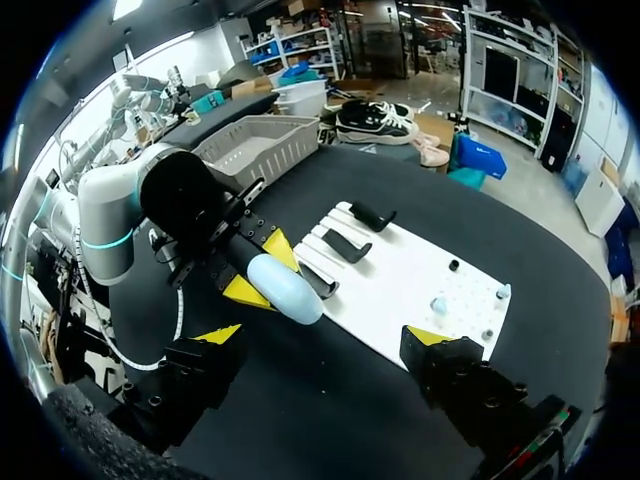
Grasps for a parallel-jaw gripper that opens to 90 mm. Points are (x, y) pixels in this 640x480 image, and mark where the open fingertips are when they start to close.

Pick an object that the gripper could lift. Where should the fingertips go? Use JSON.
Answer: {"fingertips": [[420, 314], [447, 310]]}

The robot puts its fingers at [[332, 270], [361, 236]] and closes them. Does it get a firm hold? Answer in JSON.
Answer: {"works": true}

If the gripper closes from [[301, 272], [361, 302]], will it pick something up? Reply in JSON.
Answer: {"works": false, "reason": "misses"}

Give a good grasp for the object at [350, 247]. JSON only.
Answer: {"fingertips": [[336, 264], [355, 240]]}

